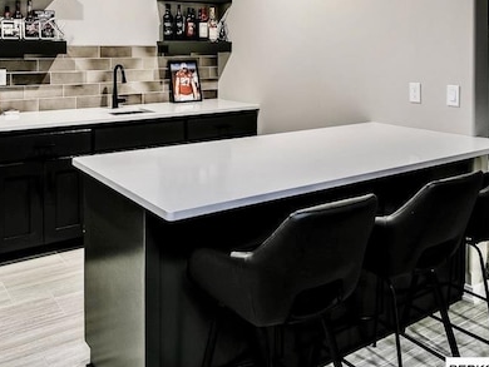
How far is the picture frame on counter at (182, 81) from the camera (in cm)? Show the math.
Opposite edges: (184, 59), (184, 102)
Actual span ≈ 36.3 cm
Span in pixels = 102 - 59 = 43 px
Focal length ≈ 570 px
Depth = focal length · actual span / span in pixels = 570 · 36.3 / 43 = 481.2 cm
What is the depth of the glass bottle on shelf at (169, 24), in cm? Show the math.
Opposite edges: (168, 3), (168, 39)
Actual span ≈ 29.1 cm
Span in pixels = 39 - 3 = 36 px
Depth = focal length · actual span / span in pixels = 570 · 29.1 / 36 = 460.8 cm
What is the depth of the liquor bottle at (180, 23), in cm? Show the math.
Opposite edges: (179, 4), (180, 39)
Actual span ≈ 28.8 cm
Span in pixels = √((180 - 179)² + (39 - 4)²) = 35 px
Depth = focal length · actual span / span in pixels = 570 · 28.8 / 35 = 469.0 cm
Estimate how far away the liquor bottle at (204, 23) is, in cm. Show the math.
Opposite edges: (203, 8), (203, 38)
Actual span ≈ 25.7 cm
Span in pixels = 38 - 8 = 30 px
Depth = focal length · actual span / span in pixels = 570 · 25.7 / 30 = 488.3 cm
